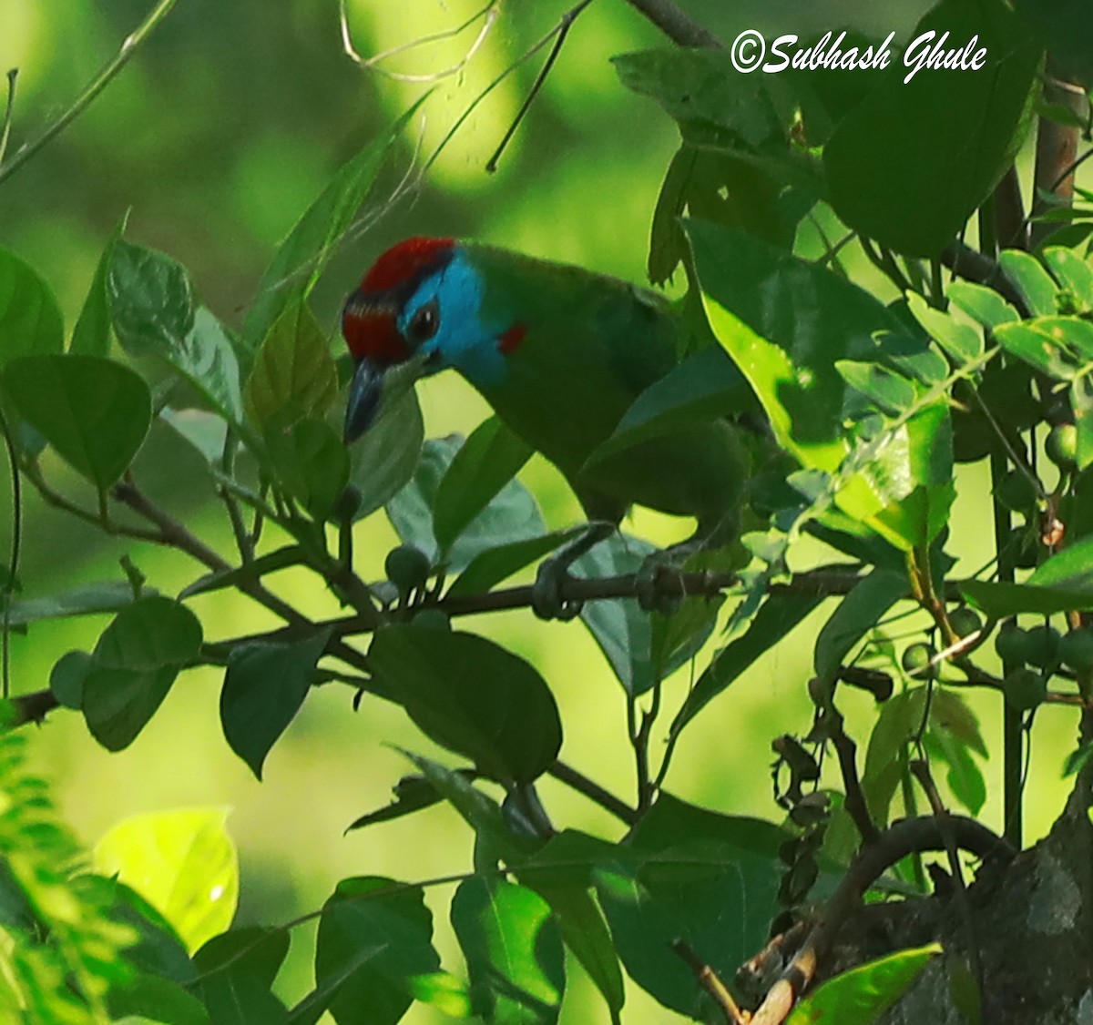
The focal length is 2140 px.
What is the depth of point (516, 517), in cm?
59.3
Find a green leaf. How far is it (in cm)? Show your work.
Position in the image: (317, 234)
Edge pixels: (245, 339), (422, 96)
Span in pixels = √((422 - 245)² + (339 - 96)²) = 301 px
Real span ≈ 6.9 cm
Distance = focal length · real span / span in pixels = 2140 · 6.9 / 301 = 49.1 cm
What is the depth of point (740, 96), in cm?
46.0
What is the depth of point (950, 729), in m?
0.551
